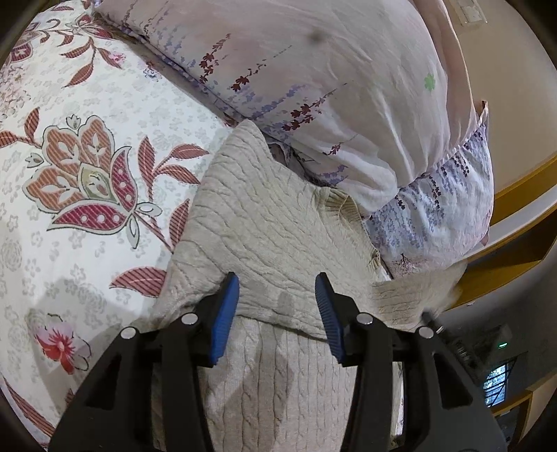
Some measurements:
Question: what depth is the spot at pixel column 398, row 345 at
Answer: Roughly 6.4 cm.

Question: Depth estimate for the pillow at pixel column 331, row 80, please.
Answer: Roughly 14.9 cm.

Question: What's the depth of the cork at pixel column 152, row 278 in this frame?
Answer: Not in the image.

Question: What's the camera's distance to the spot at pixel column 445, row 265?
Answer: Roughly 45.2 cm.

